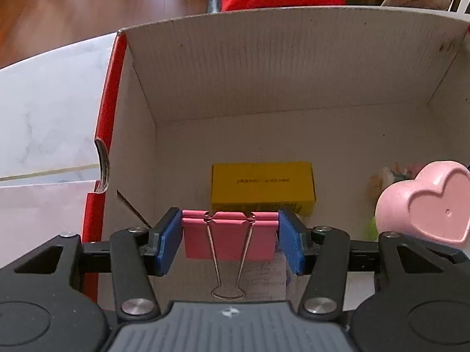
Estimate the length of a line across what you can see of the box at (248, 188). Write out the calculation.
Real size ≈ 6.8 cm
Endpoints: (211, 188), (314, 188)
Size in pixels = 314 − 211 = 103 px
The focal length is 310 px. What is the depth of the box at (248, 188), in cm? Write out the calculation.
Depth = focal length × real size / size in pixels = 310 × 6.8 / 103 = 20.5 cm
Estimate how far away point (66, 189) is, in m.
0.245
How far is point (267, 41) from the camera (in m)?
0.207
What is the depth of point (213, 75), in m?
0.227
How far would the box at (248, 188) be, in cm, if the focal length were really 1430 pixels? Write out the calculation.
Depth = focal length × real size / size in pixels = 1430 × 6.8 / 103 = 94.4 cm
